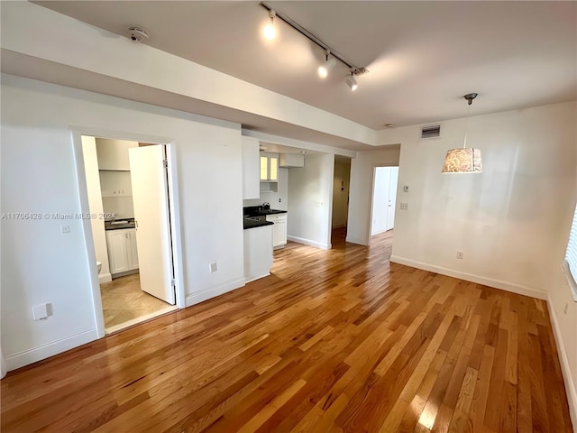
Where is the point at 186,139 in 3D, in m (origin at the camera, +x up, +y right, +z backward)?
(0.91, -1.21, -2.78)

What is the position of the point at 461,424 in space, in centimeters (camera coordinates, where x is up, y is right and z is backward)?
(-141, 118, -160)

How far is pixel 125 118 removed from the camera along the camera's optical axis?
2.33 meters

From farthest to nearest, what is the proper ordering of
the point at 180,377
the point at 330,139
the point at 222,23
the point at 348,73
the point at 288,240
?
the point at 288,240, the point at 330,139, the point at 348,73, the point at 180,377, the point at 222,23

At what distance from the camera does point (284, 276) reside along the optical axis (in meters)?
4.09

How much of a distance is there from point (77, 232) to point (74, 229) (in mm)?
37

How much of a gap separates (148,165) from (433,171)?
4.50 metres

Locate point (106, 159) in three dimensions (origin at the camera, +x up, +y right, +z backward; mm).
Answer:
(922, -2926, -3797)

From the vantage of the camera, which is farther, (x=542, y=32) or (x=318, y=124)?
(x=318, y=124)

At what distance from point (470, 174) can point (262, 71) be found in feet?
11.9

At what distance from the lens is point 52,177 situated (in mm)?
2018

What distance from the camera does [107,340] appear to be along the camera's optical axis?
2.38m

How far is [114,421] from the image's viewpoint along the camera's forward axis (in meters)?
1.58

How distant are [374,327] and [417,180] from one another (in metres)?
2.96

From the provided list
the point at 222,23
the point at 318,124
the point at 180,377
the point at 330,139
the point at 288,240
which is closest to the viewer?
the point at 222,23

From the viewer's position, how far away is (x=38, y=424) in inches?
61.3

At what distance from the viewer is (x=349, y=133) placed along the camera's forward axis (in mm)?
4094

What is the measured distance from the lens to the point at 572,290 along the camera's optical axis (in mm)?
2016

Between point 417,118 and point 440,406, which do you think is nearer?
point 440,406

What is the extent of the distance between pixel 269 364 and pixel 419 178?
13.2ft

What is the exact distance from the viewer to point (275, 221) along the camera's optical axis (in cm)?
547

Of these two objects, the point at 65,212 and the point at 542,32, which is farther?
the point at 65,212

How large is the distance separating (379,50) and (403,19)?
369 mm
